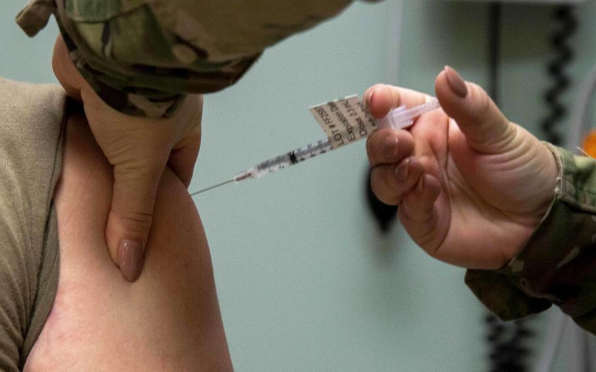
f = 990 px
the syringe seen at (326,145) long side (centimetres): 11.9
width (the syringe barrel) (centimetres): 0.6
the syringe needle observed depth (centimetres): 48.5
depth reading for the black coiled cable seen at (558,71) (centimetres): 72.1
